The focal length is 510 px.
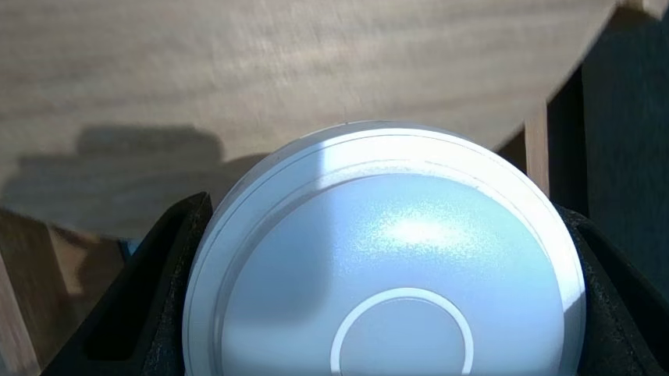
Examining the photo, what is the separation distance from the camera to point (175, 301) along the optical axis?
8.9cm

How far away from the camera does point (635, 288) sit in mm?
90

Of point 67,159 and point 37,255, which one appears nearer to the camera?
point 67,159

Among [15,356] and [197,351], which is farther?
[15,356]

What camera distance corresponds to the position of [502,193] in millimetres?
88

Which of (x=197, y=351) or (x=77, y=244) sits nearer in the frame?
(x=197, y=351)

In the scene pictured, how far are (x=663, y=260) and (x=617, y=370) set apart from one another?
567 mm

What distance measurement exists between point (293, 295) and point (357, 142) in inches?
1.08

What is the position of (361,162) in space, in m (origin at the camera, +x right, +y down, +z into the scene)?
(0.004, -0.004, 0.084)

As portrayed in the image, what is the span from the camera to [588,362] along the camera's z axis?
3.61 inches

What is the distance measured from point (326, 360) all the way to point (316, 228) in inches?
0.91

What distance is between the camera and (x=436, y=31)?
0.667ft

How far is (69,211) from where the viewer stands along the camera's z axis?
0.600 feet

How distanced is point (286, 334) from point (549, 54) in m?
0.181

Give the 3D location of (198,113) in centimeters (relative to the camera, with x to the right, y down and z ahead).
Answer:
(-5.0, -2.7, 18.8)

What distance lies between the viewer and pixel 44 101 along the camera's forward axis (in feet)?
0.579

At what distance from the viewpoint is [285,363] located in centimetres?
8.5
